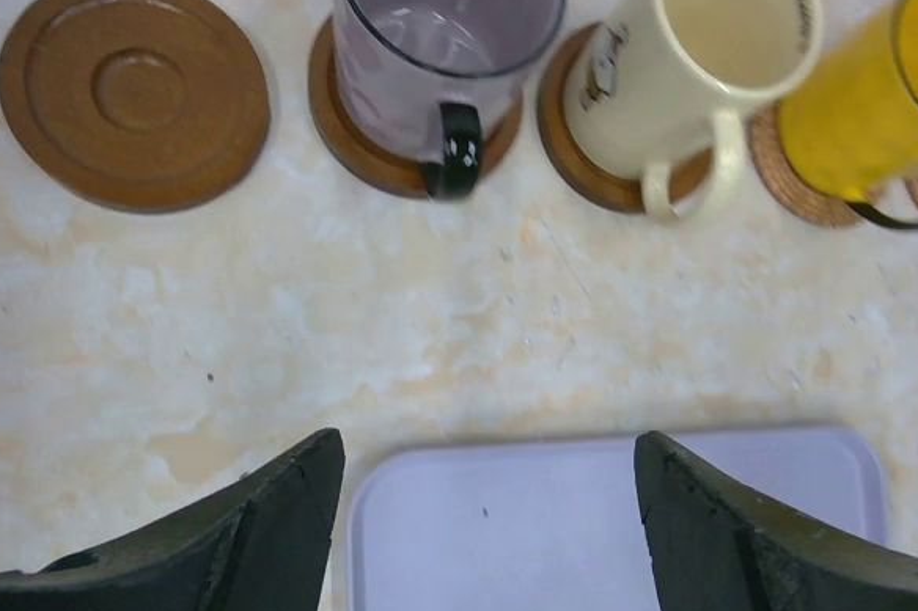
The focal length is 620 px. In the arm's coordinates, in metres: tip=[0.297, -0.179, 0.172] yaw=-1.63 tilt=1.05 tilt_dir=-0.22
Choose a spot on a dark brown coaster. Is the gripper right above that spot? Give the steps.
Dark brown coaster: at (389, 171)
Spot straight below the gripper: (409, 456)
Gap right in the image ~ -0.015 m
Gap up in the image ~ 0.136 m
Image right, in the arm's axes = (cos(yaw), sin(yaw)) = (cos(-1.63), sin(-1.63)) = (-0.059, -0.998)
Image up, in the arm's axes = (-sin(yaw), cos(yaw)) = (0.998, -0.059)
Move = gap right * image right + gap up * image up = -0.015 * (-0.059, -0.998) + 0.136 * (0.998, -0.059) = (0.137, 0.007) m
Target = tip + move = (0.297, -0.179) + (0.137, 0.007) = (0.434, -0.172) m
Length of the move = sqrt(0.137**2 + 0.007**2) = 0.137 m
Lined up (within 0.02 m)? 0.137 >= 0.02, so no
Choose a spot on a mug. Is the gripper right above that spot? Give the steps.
Mug: at (668, 77)
Spot straight below the gripper: (409, 456)
Gap right in the image ~ 0.092 m
Gap up in the image ~ 0.154 m
Image right, in the arm's axes = (cos(yaw), sin(yaw)) = (cos(-1.63), sin(-1.63)) = (-0.059, -0.998)
Image up, in the arm's axes = (-sin(yaw), cos(yaw)) = (0.998, -0.059)
Move = gap right * image right + gap up * image up = 0.092 * (-0.059, -0.998) + 0.154 * (0.998, -0.059) = (0.148, -0.101) m
Target = tip + move = (0.297, -0.179) + (0.148, -0.101) = (0.445, -0.280) m
Length of the move = sqrt(0.148**2 + (-0.101)**2) = 0.179 m
Lined up (within 0.02 m)? 0.179 >= 0.02, so no
